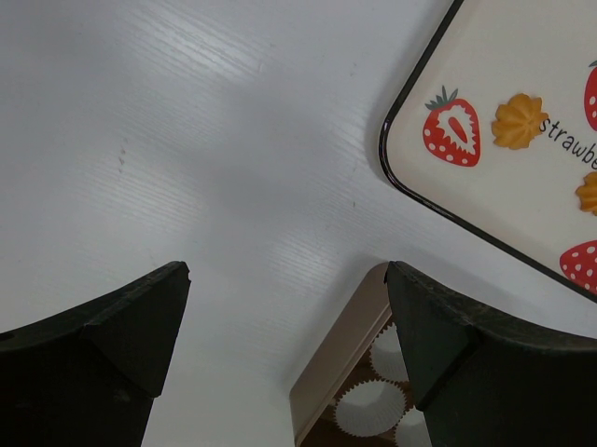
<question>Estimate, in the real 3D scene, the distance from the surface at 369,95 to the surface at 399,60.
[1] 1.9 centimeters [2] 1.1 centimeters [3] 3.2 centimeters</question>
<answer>[3] 3.2 centimeters</answer>
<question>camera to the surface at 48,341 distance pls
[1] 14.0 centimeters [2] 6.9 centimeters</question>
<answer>[2] 6.9 centimeters</answer>
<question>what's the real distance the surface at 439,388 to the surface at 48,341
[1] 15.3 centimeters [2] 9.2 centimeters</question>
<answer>[2] 9.2 centimeters</answer>
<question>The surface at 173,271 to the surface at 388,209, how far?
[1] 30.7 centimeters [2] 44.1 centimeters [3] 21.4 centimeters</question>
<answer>[3] 21.4 centimeters</answer>
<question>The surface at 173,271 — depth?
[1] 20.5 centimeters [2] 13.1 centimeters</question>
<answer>[2] 13.1 centimeters</answer>
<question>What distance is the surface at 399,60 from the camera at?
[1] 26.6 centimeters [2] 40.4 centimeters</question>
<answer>[1] 26.6 centimeters</answer>
